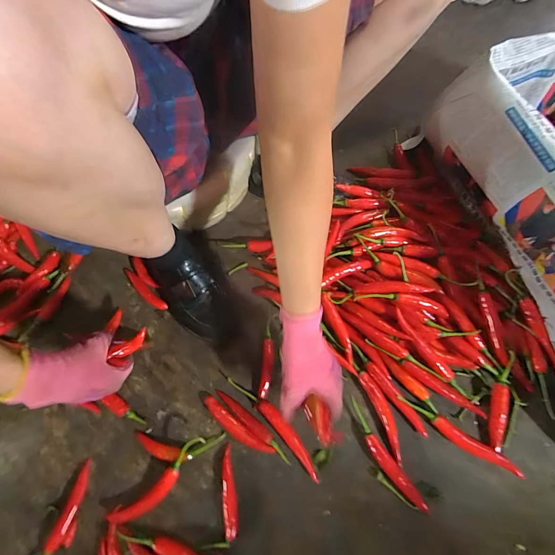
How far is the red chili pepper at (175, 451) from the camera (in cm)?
44.6
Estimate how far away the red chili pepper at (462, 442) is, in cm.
43.8
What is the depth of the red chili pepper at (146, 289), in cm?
54.4
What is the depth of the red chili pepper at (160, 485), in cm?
42.8
